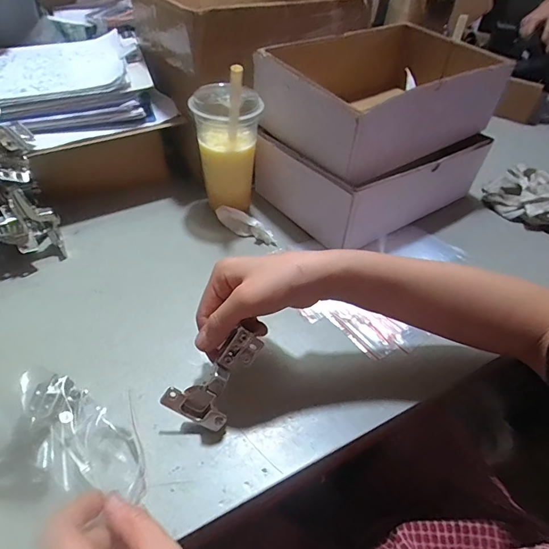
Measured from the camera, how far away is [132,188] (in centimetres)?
63.4

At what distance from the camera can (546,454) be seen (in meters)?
0.765

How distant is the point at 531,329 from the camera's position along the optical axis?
344mm

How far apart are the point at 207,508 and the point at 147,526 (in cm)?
5.9

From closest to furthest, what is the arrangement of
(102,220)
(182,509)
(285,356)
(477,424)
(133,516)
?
(133,516) < (182,509) < (285,356) < (102,220) < (477,424)

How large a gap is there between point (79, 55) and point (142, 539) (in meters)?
0.657

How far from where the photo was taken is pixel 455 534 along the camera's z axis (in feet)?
1.397

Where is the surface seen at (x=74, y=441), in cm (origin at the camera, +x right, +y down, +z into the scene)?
(-16.9, 14.1, 33.5)

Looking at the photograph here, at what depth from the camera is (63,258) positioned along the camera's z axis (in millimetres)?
499

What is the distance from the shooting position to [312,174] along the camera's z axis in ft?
1.641

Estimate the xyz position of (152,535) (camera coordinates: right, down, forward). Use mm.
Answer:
(-81, 174, 263)

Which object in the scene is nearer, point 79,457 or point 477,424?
point 79,457

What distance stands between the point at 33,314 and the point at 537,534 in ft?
1.989

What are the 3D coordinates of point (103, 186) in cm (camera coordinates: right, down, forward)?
(-26.9, -13.8, 62.0)

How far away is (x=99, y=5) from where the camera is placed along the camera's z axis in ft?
2.839

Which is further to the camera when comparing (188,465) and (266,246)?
(266,246)

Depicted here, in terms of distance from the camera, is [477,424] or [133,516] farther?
[477,424]

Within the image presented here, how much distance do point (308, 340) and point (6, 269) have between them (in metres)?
0.378

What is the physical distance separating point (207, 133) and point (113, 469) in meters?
0.395

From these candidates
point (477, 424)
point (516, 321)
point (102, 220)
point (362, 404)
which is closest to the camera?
point (516, 321)

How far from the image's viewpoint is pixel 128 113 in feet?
1.728

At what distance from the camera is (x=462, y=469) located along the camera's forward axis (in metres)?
0.500

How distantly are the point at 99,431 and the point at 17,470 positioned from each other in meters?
0.063
